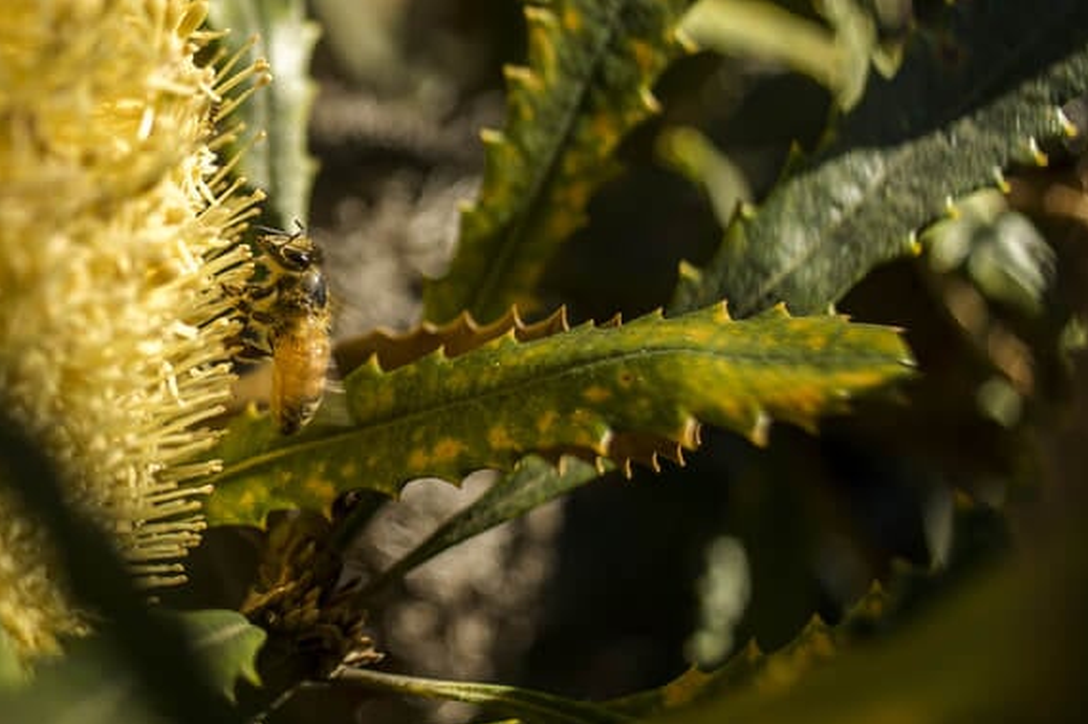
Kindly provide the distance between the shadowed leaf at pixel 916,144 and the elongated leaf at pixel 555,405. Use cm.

Straight line: 4.5 cm.

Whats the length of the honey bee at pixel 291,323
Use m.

around 0.014 m

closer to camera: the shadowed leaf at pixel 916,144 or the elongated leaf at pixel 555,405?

The elongated leaf is closer to the camera.

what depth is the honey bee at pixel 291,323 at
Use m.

0.158 m or so.

